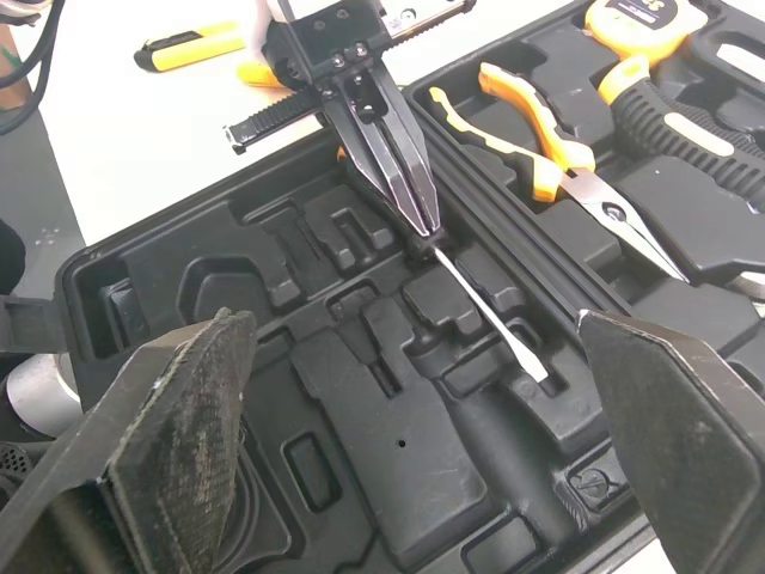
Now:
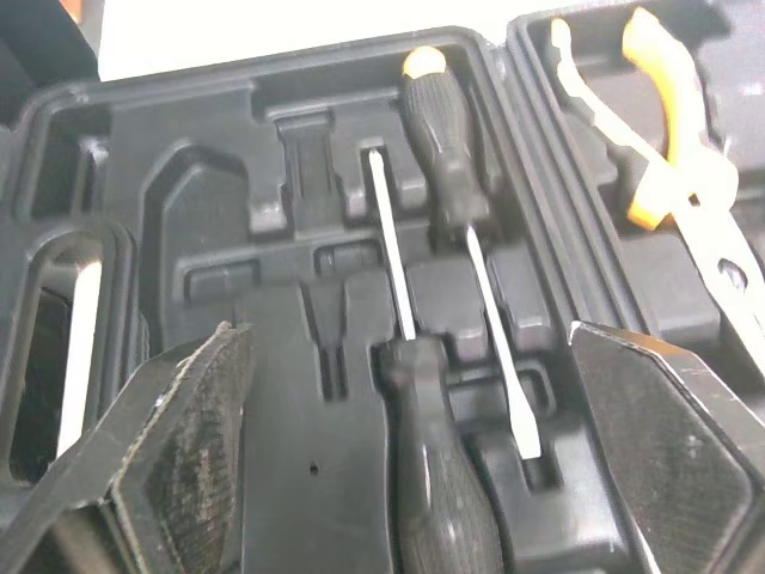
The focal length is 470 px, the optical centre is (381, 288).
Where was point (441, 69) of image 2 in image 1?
hidden
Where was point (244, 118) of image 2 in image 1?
[233, 226]
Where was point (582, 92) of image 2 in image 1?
[469, 127]
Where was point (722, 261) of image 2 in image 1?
[604, 204]
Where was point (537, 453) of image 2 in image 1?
[545, 375]
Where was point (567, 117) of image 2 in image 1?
[466, 147]
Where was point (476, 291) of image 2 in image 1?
[457, 285]
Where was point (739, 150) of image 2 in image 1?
[584, 132]
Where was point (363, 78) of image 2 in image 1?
[309, 168]
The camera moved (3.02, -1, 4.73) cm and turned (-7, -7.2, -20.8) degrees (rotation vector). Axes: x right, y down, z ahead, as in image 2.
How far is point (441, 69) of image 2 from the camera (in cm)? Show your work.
In image 1: hidden, so can't triangulate
Estimated depth ≈ 18.5 cm
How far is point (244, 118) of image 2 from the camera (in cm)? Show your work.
In image 1: (233, 226)
Lens distortion: small
Corrected for the turn = (233, 226) rotated by (7, 7.2, 20.8) degrees = (333, 131)
Shift in x = 333 − 244 = 89 px
Pixels from centre = 333 − 381 = -48 px
Depth = (focal length × move right − pixels from centre × move ahead) ÷ shift = (470 × 3.02 − (-48) × 4.73) ÷ 89 = (1419.4 − (-227.04)) ÷ 89 = 1646.44 ÷ 89 = 18.5 cm
